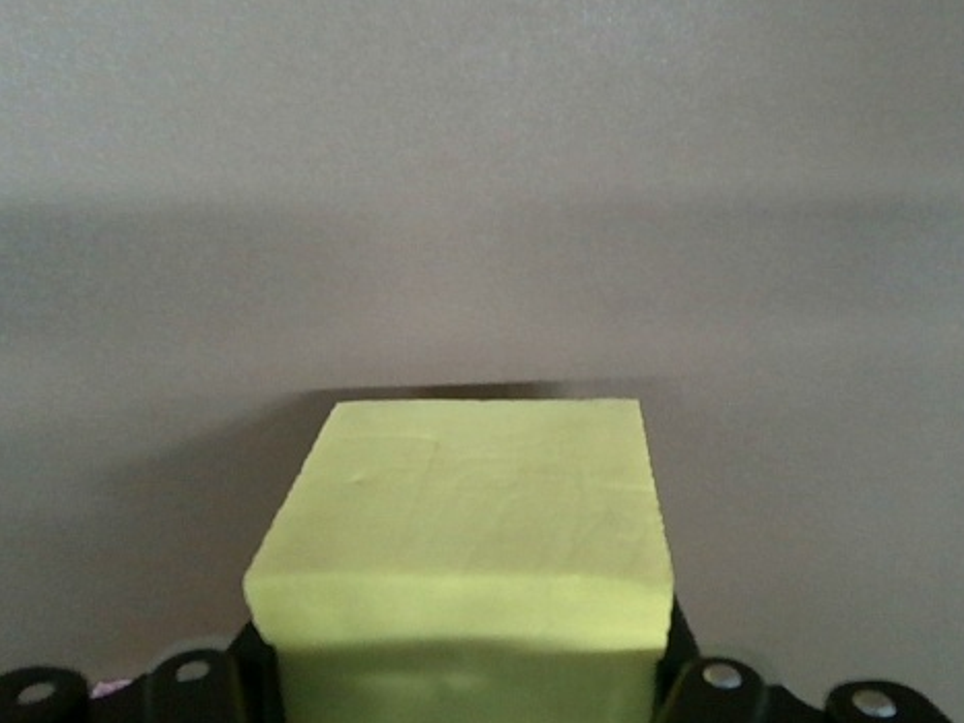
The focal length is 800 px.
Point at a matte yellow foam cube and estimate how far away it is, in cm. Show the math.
Pixel: (457, 583)
Opposite edges: (250, 603), (669, 603)
Apparent size = 669 − 250 = 419 px
Actual size ≈ 6.2 cm
Depth = focal length × actual size ÷ apparent size = 800 × 6.2 ÷ 419 = 11.8 cm
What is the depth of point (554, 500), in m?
0.133
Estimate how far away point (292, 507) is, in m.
0.134
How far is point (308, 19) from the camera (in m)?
0.168
